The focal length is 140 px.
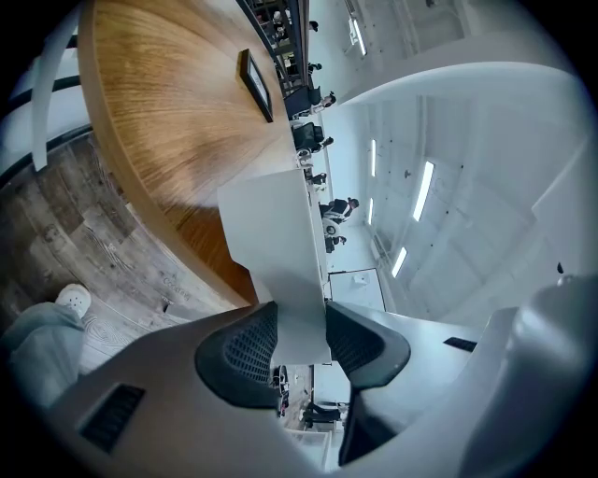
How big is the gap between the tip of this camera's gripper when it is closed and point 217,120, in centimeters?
20.0

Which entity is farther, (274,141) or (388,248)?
(388,248)

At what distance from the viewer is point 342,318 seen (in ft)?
0.240

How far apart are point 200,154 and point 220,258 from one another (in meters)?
0.089

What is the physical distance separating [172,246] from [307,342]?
0.122m

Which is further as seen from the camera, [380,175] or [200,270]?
[380,175]

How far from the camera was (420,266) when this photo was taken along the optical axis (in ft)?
11.312

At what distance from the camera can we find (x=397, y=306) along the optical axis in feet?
12.645

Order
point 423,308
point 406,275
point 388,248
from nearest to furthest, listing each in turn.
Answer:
point 423,308 < point 406,275 < point 388,248

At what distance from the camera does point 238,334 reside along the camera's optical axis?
0.054 m

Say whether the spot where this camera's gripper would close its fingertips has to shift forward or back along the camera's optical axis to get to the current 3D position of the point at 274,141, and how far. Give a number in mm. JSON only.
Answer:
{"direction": "forward", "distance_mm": 234}

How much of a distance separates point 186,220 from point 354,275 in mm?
2755

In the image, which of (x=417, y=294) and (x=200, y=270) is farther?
(x=417, y=294)

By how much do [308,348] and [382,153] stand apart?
5.926 m

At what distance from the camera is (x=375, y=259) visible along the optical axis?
508.1cm

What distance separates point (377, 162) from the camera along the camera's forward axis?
462.6cm

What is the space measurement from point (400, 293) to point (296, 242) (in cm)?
546.6

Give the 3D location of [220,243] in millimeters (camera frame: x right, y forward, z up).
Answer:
(-68, 110, -6)

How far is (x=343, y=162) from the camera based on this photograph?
5.230m

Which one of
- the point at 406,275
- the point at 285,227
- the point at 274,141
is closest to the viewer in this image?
the point at 285,227

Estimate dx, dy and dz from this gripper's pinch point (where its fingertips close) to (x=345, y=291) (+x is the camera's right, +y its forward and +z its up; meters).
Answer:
(0.803, 2.246, -0.949)

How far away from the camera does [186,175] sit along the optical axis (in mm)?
81

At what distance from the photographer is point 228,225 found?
0.088 meters

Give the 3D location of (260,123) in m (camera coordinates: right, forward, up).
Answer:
(-0.082, 0.244, 0.234)

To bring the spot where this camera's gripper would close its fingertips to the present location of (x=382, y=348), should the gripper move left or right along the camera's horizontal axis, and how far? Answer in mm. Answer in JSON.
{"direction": "right", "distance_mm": 26}

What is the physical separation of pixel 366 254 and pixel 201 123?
19.145ft

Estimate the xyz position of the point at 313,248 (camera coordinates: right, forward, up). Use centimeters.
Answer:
(0.8, 8.5, -0.8)
